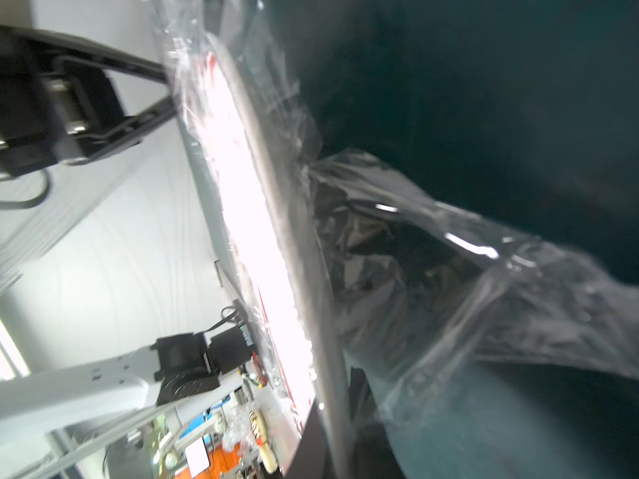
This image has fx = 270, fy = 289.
What's the z-distance of the surface at [85, 359] from the camera (millimeters)? Just the number.
Answer:
610
Distance of the surface at [79, 231] from the lens (millimeters)? Just the number.
Answer:
553
Find the real distance, not the image one, between the surface at [592, 458] and the surface at [105, 258]. Answer in millimeters. Just the number.
Answer:
728
Order the surface at [105, 258] and the surface at [590, 200] by distance to the camera: which is closest?
Answer:
surface at [590, 200]
please estimate depth for the surface at [124, 56]
Answer in millimeters. Just the number.
Answer:
171
Camera-to-surface at [592, 458] range (millimeters)? Just the number.
Answer:
65
